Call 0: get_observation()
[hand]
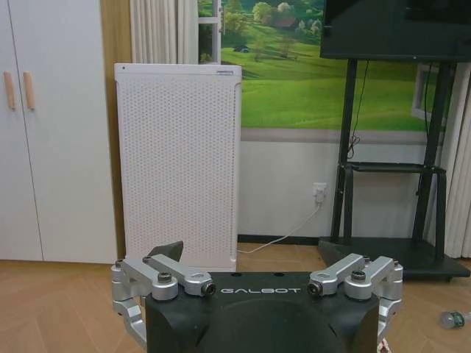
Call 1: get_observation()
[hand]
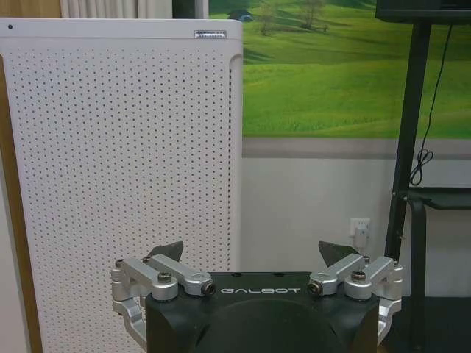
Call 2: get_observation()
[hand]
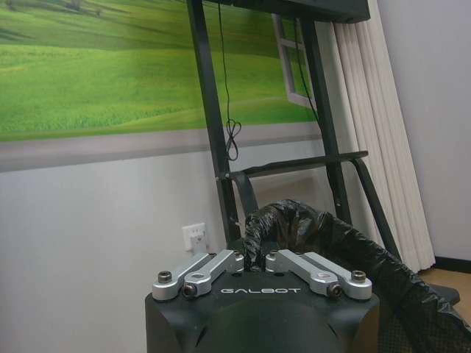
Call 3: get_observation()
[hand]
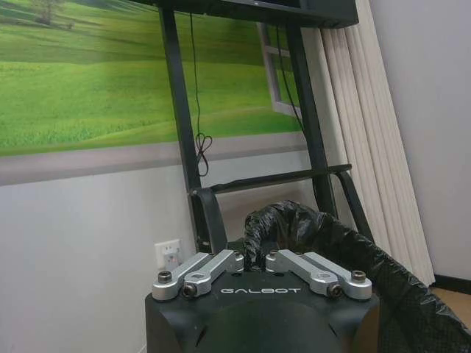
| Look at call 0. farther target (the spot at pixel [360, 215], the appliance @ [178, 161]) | the spot at pixel [360, 215] |
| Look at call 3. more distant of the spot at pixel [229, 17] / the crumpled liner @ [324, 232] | the spot at pixel [229, 17] |
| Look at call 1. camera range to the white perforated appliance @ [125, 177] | 0.70 meters |
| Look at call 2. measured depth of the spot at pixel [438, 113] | 1.27 meters |
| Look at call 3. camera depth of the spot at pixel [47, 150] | 0.87 meters |
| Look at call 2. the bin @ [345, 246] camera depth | 0.29 meters |
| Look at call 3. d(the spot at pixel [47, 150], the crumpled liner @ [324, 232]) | 0.89 meters |
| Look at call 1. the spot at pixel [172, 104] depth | 0.66 meters |
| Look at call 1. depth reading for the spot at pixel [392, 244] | 1.12 meters |
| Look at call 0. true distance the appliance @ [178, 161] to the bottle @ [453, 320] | 1.35 meters |
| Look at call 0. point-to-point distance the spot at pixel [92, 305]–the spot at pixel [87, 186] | 0.56 meters |
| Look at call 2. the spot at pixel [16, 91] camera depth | 0.83 meters |
